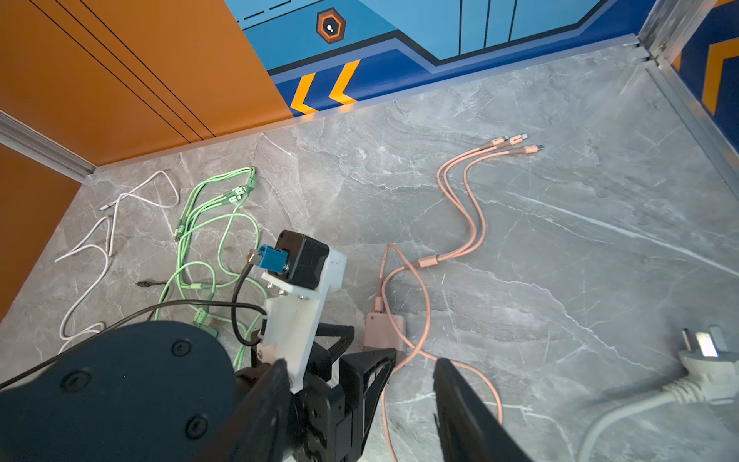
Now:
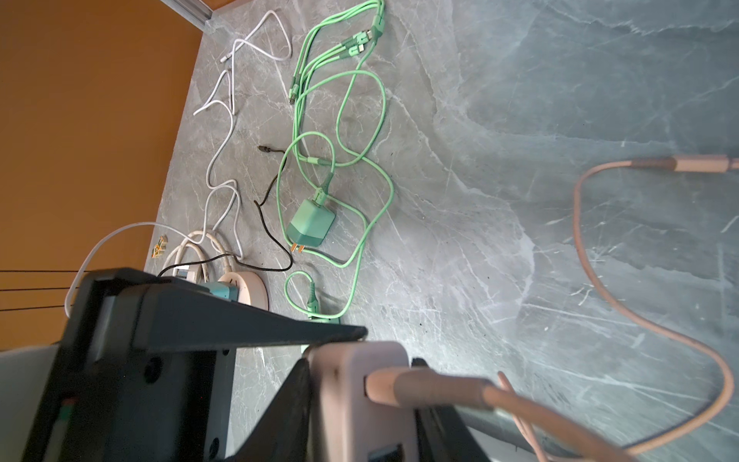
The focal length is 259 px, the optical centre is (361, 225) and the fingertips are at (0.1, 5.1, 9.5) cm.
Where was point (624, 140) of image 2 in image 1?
[394, 242]
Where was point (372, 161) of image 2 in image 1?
[250, 278]
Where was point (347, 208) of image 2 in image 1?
[229, 322]
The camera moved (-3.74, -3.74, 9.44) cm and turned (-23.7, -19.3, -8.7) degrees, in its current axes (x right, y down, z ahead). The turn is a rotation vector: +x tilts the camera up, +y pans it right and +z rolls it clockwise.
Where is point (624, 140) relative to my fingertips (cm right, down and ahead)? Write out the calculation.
Same point in image 1: (394, 242)
Lens distortion: small
Corrected for the turn = (394, 242) rotated by (23.7, 19.3, 8.7) degrees = (502, 139)
Shift in x = 502 - 624 = -122 px
Pixels from centre = 502 - 361 = 141 px
Depth = (focal length × move right - pixels from centre × move ahead) / shift = (259 × (-3.74) - 141 × 9.44) / (-122) = (-968.66 - 1331.04) / (-122) = -2299.7 / (-122) = 18.8 cm
Right of the camera ≈ 19.2 cm
Down from the camera ≈ -5.8 cm
From the fingertips = (right, down, depth) - fingertips = (19.2, -5.8, 18.8) - (0.1, 5.1, 9.5) = (19.1, -10.9, 9.3) cm
Would the fingertips close on that exact spot? no
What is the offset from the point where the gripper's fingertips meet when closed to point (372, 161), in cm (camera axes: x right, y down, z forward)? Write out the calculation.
Same point in image 1: (250, 278)
Lens distortion: small
Corrected for the turn = (250, 278) rotated by (23.7, 19.3, 8.7) degrees = (345, 159)
Shift in x = 345 - 372 = -27 px
Pixels from centre = 345 - 361 = -16 px
Depth = (focal length × move right - pixels from centre × move ahead) / shift = (259 × (-3.74) - (-16) × 9.44) / (-27) = (-968.66 - (-151.04)) / (-27) = -817.62 / (-27) = 30.3 cm
Right of the camera ≈ 1.3 cm
Down from the camera ≈ -7.0 cm
From the fingertips = (right, down, depth) - fingertips = (1.3, -7.0, 30.3) - (0.1, 5.1, 9.5) = (1.2, -12.1, 20.8) cm
Would the fingertips close on that exact spot? no
